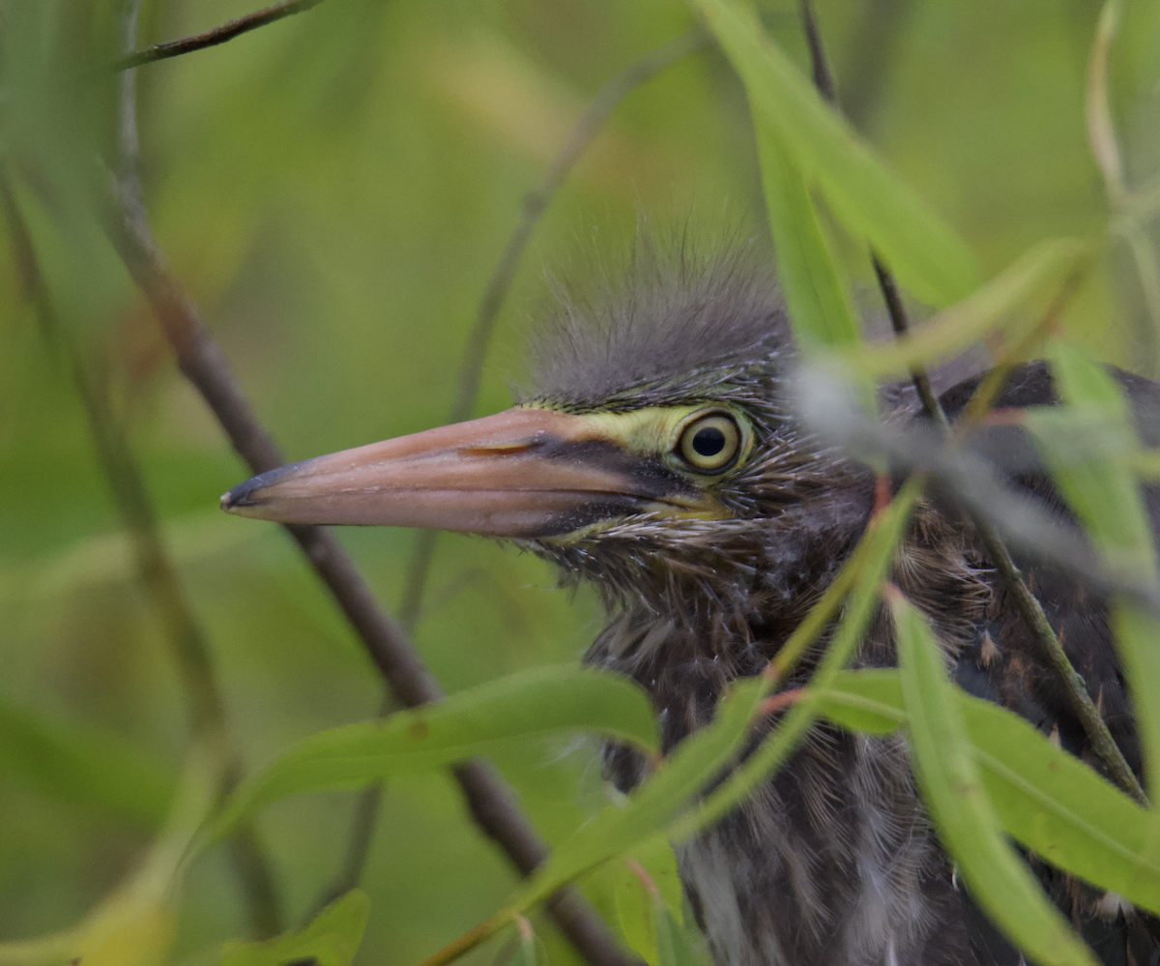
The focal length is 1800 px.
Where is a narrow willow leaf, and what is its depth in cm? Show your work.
Pixel: (449, 735)
Endpoints: (205, 833), (640, 689)
Apparent span = √((640 − 205)² + (833 − 689)²) = 458 px
True span ≈ 5.8 cm
Distance = focal length × true span / apparent span = 1800 × 5.8 / 458 = 22.8 cm
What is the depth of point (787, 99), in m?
0.20
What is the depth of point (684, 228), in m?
0.34
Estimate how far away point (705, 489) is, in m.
0.31
